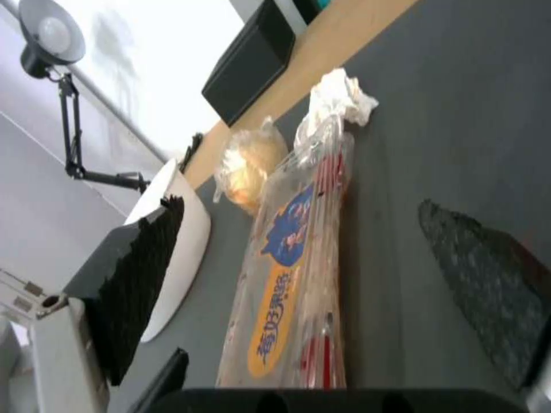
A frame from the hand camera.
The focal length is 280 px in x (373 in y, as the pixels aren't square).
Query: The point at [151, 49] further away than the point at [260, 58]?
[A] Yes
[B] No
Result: A
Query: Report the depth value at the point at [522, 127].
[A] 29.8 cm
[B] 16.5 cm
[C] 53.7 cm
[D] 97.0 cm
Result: B
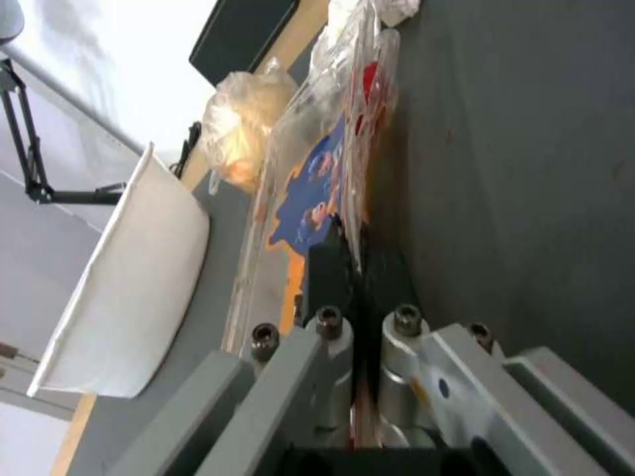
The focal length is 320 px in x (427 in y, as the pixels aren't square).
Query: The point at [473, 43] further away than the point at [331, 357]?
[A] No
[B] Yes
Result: B
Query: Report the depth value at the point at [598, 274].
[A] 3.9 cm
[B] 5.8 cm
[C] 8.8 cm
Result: C
